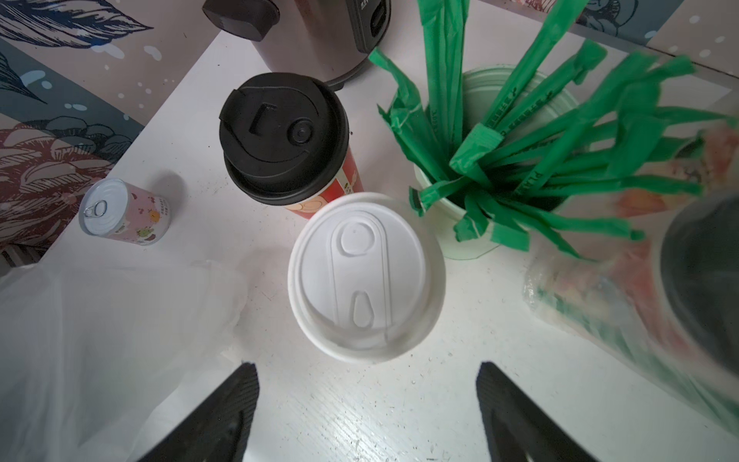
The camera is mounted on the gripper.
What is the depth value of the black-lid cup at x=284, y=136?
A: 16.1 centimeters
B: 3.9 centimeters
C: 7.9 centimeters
A
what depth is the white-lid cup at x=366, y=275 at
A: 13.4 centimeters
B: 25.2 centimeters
A
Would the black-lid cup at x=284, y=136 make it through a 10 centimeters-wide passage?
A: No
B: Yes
B
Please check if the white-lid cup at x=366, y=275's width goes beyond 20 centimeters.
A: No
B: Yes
A
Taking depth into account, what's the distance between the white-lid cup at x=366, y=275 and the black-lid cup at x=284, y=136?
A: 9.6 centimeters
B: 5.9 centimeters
A
